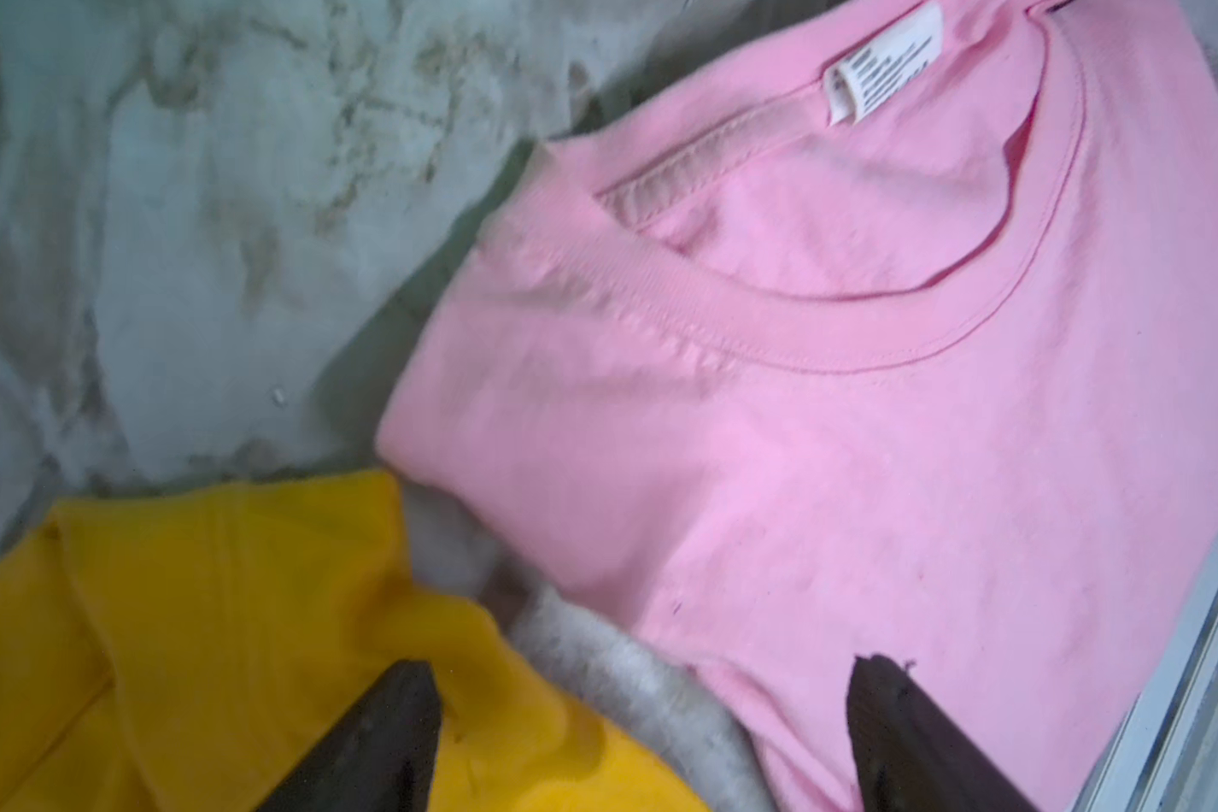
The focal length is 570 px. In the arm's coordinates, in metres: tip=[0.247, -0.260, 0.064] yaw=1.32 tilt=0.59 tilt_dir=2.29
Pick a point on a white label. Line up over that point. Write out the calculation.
White label: pixel (877, 69)
Going straight down, the gripper lands at: (595, 600)
Gap right in the image ≈ 0.072 m
Gap up in the image ≈ 0.119 m
Image right, in the arm's axes = (cos(yaw), sin(yaw)) = (cos(1.32), sin(1.32)) = (0.248, 0.969)
Image up, in the arm's axes = (-sin(yaw), cos(yaw)) = (-0.969, 0.248)
Move = gap right × image right + gap up × image up = 0.072 × (0.248, 0.969) + 0.119 × (-0.969, 0.248) = (-0.097, 0.099) m
Target = tip + move = (0.247, -0.260) + (-0.097, 0.099) = (0.150, -0.161) m
Length of the move = √((-0.097)² + 0.099²) = 0.139 m
Lined up before moving (within 0.02 m)? 0.139 ≥ 0.02, so no
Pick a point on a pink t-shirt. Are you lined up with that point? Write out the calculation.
Pink t-shirt: pixel (843, 390)
Going straight down, the gripper lands at: (595, 600)
Gap right in the image ≈ 0.065 m
Gap up in the image ≈ 0.043 m
Image right, in the arm's axes = (cos(yaw), sin(yaw)) = (cos(1.32), sin(1.32)) = (0.248, 0.969)
Image up, in the arm's axes = (-sin(yaw), cos(yaw)) = (-0.969, 0.248)
Move = gap right × image right + gap up × image up = 0.065 × (0.248, 0.969) + 0.043 × (-0.969, 0.248) = (-0.026, 0.074) m
Target = tip + move = (0.247, -0.260) + (-0.026, 0.074) = (0.221, -0.186) m
Length of the move = √((-0.026)² + 0.074²) = 0.078 m
Lined up (within 0.02 m)? 0.078 ≥ 0.02, so no
